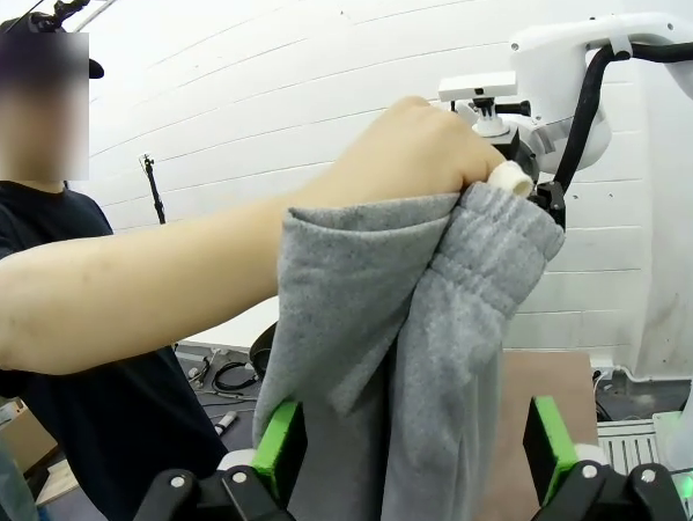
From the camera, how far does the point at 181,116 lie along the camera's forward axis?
2.065 m

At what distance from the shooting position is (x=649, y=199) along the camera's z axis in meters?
1.367

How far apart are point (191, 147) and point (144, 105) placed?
0.449 m

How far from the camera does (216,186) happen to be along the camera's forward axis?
84.01 inches

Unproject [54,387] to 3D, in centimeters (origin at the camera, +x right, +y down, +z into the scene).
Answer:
(-38.5, 16.7, 44.1)

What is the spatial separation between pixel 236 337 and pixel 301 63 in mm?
1272

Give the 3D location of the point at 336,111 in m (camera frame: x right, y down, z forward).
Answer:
(-0.045, -0.656, 1.770)

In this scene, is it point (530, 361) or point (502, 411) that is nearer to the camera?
point (502, 411)

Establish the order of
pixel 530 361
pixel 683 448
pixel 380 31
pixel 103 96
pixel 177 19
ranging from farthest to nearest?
1. pixel 103 96
2. pixel 177 19
3. pixel 380 31
4. pixel 530 361
5. pixel 683 448

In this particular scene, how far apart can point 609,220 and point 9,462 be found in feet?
9.175

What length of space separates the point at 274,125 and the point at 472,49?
3.165ft

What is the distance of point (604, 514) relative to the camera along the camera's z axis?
2.89 inches

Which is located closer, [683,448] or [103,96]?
[683,448]

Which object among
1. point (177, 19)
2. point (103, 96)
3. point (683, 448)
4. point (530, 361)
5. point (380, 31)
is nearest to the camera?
point (683, 448)

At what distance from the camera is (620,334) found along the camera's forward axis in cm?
160.0

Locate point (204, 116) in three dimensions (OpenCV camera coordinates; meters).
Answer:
(-0.743, -0.753, 2.015)

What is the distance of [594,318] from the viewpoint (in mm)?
1631

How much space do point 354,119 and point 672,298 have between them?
1634 millimetres

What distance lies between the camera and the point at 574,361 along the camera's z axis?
744mm

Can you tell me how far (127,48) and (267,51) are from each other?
1.005 metres

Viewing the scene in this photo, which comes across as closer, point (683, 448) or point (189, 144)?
point (683, 448)

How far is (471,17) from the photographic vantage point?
1.431 metres

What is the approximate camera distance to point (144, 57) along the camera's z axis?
2.012m
